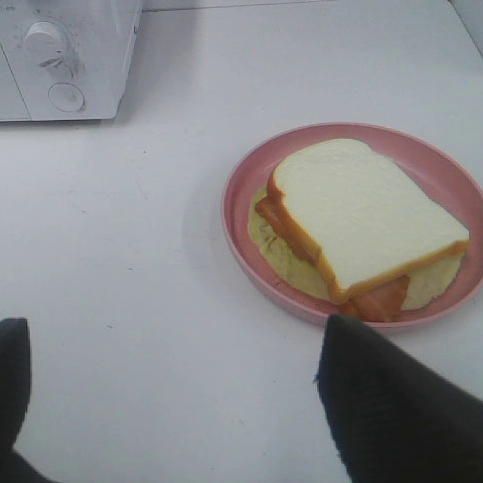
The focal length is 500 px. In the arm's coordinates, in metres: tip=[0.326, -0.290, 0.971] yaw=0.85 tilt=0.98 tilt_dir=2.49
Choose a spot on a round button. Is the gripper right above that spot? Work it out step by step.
Round button: pixel (64, 95)
Where the gripper would land: below the picture
Offset right in the picture ≈ -0.124 m
Offset up in the picture ≈ 0.357 m
Picture right, in the arm's axes = (cos(yaw), sin(yaw)) = (cos(0.85), sin(0.85)) = (0.660, 0.751)
Picture up, in the arm's axes = (-sin(yaw), cos(yaw)) = (-0.751, 0.660)
Move = offset right × picture right + offset up × picture up = -0.124 × (0.660, 0.751) + 0.357 × (-0.751, 0.660) = (-0.350, 0.142) m
Goal = tip + move = (0.326, -0.290) + (-0.350, 0.142) = (-0.024, -0.148) m
Length of the move = √((-0.350)² + 0.142²) = 0.378 m
Lined up (within 0.02 m)? 0.378 ≥ 0.02, so no
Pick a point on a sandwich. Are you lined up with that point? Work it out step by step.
Sandwich: pixel (343, 225)
Where the gripper would land: below the picture
Offset right in the picture ≈ 0.110 m
Offset up in the picture ≈ 0.167 m
Picture right, in the arm's axes = (cos(yaw), sin(yaw)) = (cos(0.85), sin(0.85)) = (0.660, 0.751)
Picture up, in the arm's axes = (-sin(yaw), cos(yaw)) = (-0.751, 0.660)
Move = offset right × picture right + offset up × picture up = 0.110 × (0.660, 0.751) + 0.167 × (-0.751, 0.660) = (-0.053, 0.193) m
Goal = tip + move = (0.326, -0.290) + (-0.053, 0.193) = (0.273, -0.097) m
Length of the move = √((-0.053)² + 0.193²) = 0.200 m
Lined up (within 0.02 m)? 0.200 ≥ 0.02, so no
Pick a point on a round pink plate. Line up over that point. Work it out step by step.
Round pink plate: pixel (440, 176)
Where the gripper would land: below the picture
Offset right in the picture ≈ 0.212 m
Offset up in the picture ≈ 0.239 m
Picture right, in the arm's axes = (cos(yaw), sin(yaw)) = (cos(0.85), sin(0.85)) = (0.660, 0.751)
Picture up, in the arm's axes = (-sin(yaw), cos(yaw)) = (-0.751, 0.660)
Move = offset right × picture right + offset up × picture up = 0.212 × (0.660, 0.751) + 0.239 × (-0.751, 0.660) = (-0.040, 0.317) m
Goal = tip + move = (0.326, -0.290) + (-0.040, 0.317) = (0.286, 0.027) m
Length of the move = √((-0.040)² + 0.317²) = 0.320 m
Lined up to begin with (within 0.02 m)? 0.320 ≥ 0.02, so no
